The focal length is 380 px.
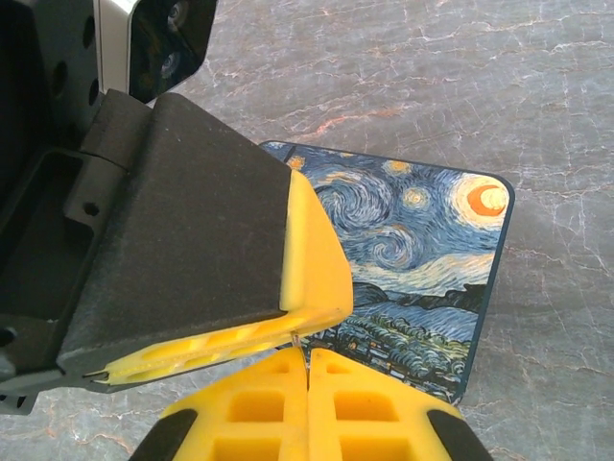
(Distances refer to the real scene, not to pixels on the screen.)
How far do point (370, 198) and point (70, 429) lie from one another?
0.967 feet

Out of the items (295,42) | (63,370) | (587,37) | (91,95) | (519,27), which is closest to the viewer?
(63,370)

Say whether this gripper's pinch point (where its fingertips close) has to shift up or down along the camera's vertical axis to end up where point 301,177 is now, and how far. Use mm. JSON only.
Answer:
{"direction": "up", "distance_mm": 47}

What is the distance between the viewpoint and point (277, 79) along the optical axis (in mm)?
426

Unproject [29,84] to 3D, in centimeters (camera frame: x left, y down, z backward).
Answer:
(4.7, -2.4, -6.1)

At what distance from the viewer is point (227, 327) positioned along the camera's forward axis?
0.066m

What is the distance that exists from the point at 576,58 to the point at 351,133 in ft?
0.654

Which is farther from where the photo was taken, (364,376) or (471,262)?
(471,262)

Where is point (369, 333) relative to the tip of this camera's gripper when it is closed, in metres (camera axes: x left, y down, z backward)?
(-0.029, 0.017, -0.092)

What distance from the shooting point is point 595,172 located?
0.265 metres

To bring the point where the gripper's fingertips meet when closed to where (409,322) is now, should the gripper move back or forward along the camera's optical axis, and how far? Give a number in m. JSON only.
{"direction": "forward", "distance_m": 0.089}

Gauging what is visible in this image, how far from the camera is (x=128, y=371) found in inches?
2.92

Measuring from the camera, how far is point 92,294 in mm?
60

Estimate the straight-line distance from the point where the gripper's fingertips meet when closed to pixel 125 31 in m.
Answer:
0.102

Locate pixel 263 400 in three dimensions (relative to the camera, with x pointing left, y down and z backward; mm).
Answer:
(9, 34, -72)

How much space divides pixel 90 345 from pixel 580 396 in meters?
0.250

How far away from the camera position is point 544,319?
0.231 m

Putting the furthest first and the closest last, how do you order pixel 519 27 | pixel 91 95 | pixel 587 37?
1. pixel 519 27
2. pixel 587 37
3. pixel 91 95

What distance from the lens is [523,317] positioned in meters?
0.235

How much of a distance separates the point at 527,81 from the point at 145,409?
16.17 inches

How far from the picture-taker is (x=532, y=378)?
0.715 ft

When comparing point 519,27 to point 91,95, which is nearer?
point 91,95

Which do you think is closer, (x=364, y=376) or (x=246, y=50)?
(x=364, y=376)

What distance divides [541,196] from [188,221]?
0.275 m

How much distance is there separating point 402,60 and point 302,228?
0.356 meters

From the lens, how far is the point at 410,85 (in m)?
0.359

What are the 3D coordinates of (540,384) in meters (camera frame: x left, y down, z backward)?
(-0.133, 0.091, -0.216)
